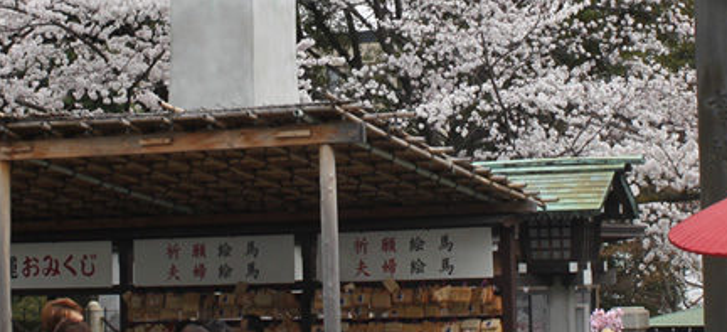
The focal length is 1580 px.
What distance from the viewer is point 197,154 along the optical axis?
40.2 ft

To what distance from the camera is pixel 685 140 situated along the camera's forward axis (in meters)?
23.7

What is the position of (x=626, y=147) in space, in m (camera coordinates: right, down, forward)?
(3.98, -0.28, 24.04)

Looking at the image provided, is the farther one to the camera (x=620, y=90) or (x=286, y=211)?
(x=620, y=90)

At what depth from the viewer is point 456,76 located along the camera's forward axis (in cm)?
2399

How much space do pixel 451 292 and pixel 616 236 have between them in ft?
21.5

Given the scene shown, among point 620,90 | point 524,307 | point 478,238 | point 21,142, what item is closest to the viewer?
point 21,142

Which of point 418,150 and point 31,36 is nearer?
point 418,150

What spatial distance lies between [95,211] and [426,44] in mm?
10088

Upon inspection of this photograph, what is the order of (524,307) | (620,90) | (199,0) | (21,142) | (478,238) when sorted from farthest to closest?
(620,90)
(524,307)
(199,0)
(478,238)
(21,142)

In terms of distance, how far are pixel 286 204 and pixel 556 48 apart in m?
11.9

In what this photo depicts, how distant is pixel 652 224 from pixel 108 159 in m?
14.0

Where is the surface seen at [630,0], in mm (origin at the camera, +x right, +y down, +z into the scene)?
(4226, -2614, 25260)

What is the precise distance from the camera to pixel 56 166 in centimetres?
1284

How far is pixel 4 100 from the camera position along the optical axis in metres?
21.3

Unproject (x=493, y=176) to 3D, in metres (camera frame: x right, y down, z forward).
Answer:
(1.08, 0.08, 13.11)

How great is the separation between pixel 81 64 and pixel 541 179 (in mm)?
7604

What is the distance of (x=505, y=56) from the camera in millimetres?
23873

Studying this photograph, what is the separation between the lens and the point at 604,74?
2605 cm

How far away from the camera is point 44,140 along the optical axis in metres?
11.7

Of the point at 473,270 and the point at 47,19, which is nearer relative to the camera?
the point at 473,270

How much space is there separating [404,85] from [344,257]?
1028 cm

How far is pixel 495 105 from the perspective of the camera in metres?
23.6
